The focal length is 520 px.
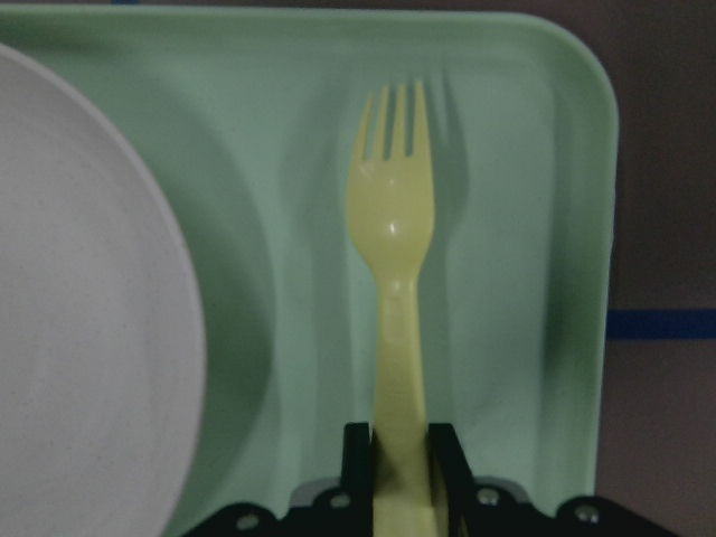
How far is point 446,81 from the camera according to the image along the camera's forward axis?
162mm

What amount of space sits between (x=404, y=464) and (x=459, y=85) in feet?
0.38

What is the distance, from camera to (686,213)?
16.6cm

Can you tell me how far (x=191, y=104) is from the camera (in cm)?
17.2

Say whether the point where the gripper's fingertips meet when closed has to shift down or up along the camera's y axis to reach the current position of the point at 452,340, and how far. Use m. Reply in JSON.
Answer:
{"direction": "up", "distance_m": 0.035}

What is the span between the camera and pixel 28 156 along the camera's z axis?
0.549 feet

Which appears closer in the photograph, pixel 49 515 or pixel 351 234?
pixel 351 234

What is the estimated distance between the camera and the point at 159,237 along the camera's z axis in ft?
0.51

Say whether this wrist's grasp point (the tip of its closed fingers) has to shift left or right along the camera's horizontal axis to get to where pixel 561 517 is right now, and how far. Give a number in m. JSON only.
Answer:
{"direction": "right", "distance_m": 0.029}

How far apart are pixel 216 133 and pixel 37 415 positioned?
0.11 meters

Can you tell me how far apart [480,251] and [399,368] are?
48mm

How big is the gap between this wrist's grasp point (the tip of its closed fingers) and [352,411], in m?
0.02

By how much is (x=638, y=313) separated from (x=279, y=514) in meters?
0.14

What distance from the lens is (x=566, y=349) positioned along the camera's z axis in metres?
0.17

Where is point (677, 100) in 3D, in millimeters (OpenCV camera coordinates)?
(102, -55, 166)

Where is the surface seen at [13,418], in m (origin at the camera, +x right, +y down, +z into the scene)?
(-0.118, 0.051, 0.176)

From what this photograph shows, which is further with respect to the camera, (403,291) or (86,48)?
(86,48)

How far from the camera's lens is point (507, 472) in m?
0.17

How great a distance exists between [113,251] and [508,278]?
0.13 m

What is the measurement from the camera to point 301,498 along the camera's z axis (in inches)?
4.63

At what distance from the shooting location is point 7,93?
0.16 m

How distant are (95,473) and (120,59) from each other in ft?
0.46

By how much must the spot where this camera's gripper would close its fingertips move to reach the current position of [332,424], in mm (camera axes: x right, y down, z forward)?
(-21, -7, 12)

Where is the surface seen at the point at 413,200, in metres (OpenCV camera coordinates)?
(0.016, -0.021, 0.154)
